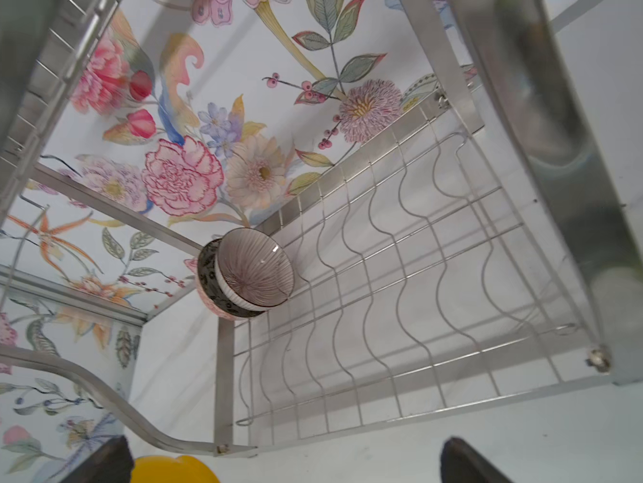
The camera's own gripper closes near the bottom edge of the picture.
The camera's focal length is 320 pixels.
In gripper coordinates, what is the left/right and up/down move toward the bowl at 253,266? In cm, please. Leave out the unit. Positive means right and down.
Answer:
(-4.6, 10.5)
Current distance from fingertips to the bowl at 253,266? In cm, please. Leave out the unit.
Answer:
37.2
